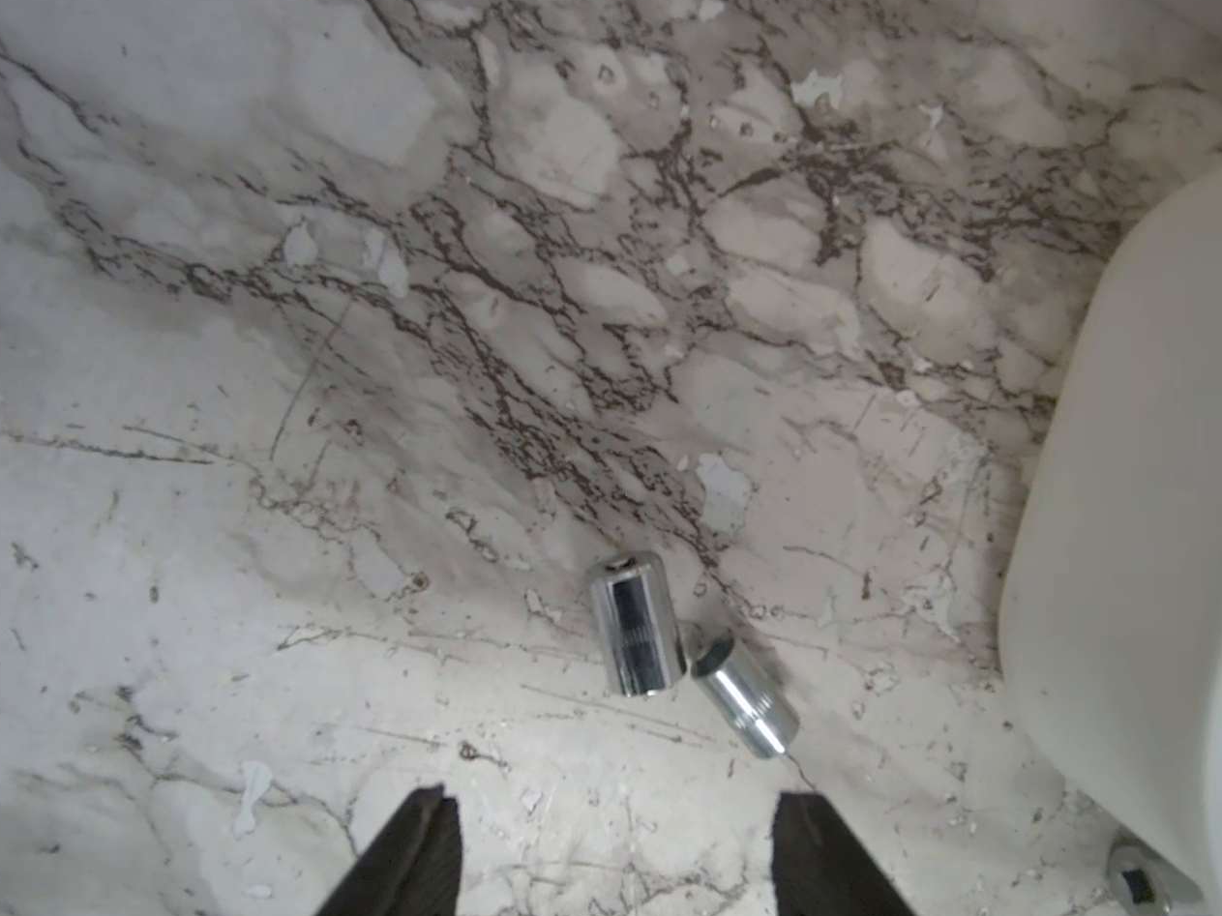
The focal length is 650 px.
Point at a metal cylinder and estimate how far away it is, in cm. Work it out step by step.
Pixel: (627, 584)
Edges: (600, 632), (674, 615)
Apparent size = √((674 − 600)² + (632 − 615)²) = 76 px
True size ≈ 1.6 cm
Distance from the camera = focal length × true size ÷ apparent size = 650 × 1.6 ÷ 76 = 13.7 cm
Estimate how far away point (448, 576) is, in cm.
14.7
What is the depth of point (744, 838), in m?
0.160
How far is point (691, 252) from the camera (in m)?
0.150
